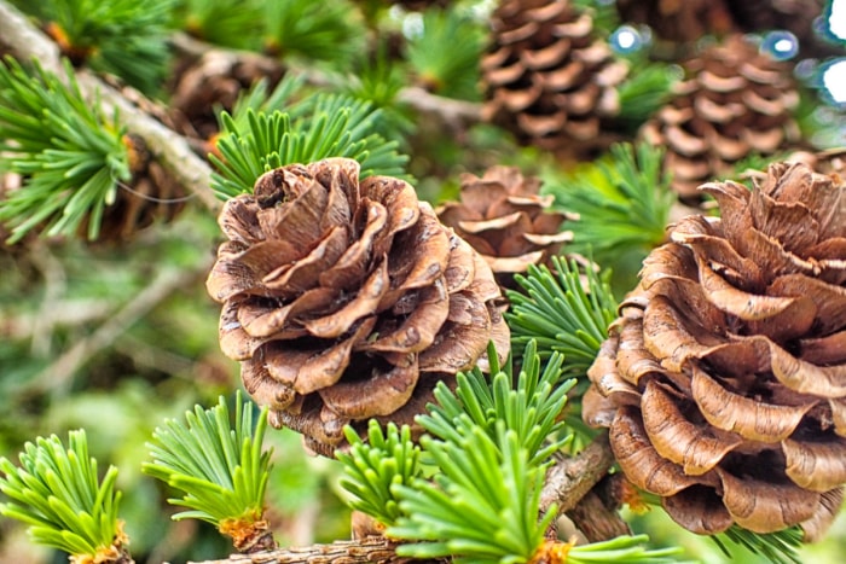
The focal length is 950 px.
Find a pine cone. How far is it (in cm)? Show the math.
Position in the image: (347, 298)
Opposite edges: (219, 219), (465, 368)
Span in the image = √((465 − 219)² + (368 − 219)²) = 288 px
Actual span ≈ 2.8 cm
Distance from the camera = focal length × actual span / span in the image = 950 × 2.8 / 288 = 9.2 cm
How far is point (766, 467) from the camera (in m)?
0.094
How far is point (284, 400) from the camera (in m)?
0.091
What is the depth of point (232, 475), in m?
0.091
